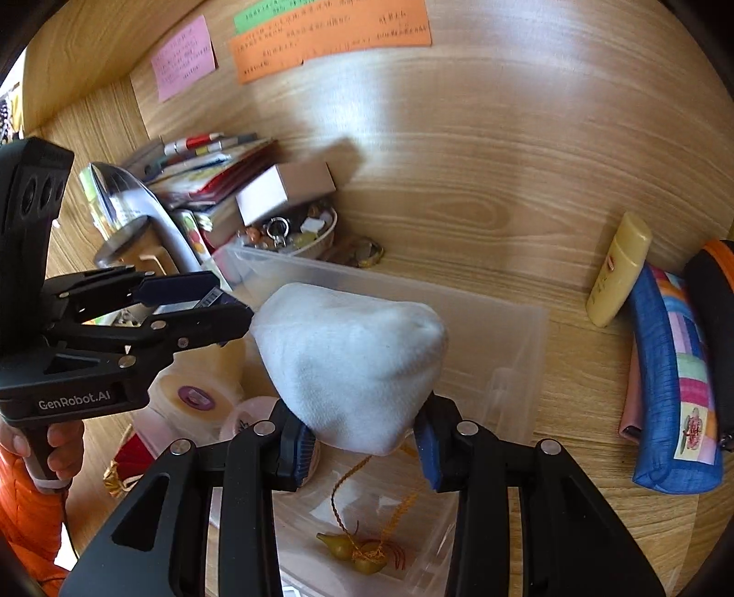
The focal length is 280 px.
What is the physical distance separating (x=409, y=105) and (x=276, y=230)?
16.4cm

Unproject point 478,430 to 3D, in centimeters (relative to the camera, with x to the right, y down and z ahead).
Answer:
(3.6, 3.8, 7.6)

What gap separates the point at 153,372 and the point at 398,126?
24.3 cm

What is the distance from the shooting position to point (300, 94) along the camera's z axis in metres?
0.214

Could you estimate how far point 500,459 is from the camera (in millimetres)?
62

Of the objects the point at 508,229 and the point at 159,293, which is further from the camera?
the point at 508,229

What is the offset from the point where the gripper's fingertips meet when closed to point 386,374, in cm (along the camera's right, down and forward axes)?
(0.5, -1.8, -5.5)

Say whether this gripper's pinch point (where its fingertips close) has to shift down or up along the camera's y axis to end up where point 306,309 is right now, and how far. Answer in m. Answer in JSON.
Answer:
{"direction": "up", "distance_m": 0.035}

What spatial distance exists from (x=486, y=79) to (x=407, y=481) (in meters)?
0.283

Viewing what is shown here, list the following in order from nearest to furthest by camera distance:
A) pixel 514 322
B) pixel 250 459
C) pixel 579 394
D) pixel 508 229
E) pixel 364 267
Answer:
1. pixel 250 459
2. pixel 514 322
3. pixel 579 394
4. pixel 508 229
5. pixel 364 267

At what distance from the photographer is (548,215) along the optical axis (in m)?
0.198

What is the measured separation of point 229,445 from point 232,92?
1.127ft

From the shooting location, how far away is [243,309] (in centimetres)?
13.4

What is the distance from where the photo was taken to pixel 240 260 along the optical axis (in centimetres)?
24.2

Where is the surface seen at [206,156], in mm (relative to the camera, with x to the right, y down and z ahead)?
(-164, -157, 238)

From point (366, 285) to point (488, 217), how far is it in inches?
5.55

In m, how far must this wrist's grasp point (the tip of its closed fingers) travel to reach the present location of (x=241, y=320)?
0.068

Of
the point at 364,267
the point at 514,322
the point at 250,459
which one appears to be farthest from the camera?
the point at 364,267

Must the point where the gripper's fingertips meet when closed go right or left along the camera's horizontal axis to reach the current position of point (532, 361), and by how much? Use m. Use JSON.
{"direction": "right", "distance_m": 0.077}

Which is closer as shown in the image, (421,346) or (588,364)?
(421,346)

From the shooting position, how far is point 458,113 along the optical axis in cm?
17.8

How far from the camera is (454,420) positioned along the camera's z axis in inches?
3.30

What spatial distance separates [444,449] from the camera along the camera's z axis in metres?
0.072

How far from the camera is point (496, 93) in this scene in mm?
151

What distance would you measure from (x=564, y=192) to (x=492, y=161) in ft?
0.221

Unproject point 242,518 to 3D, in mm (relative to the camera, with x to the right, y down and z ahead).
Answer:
(-25, 45, 44)
